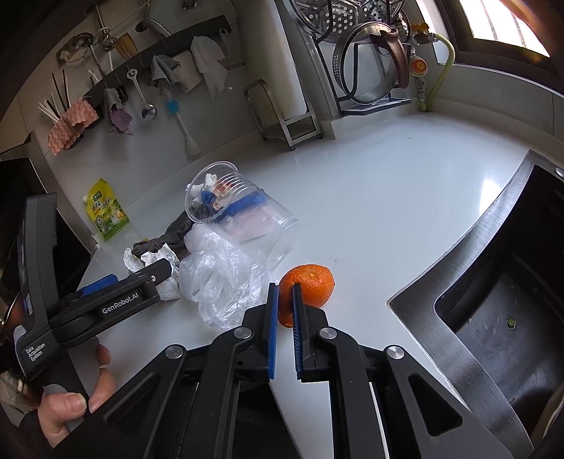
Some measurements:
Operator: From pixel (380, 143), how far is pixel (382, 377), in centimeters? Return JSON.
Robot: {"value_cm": 36.5}
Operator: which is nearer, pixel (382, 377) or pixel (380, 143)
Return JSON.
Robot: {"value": "pixel (382, 377)"}
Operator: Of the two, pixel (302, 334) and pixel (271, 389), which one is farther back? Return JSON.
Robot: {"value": "pixel (271, 389)"}
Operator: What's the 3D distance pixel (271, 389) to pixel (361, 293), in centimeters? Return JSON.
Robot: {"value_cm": 9.1}
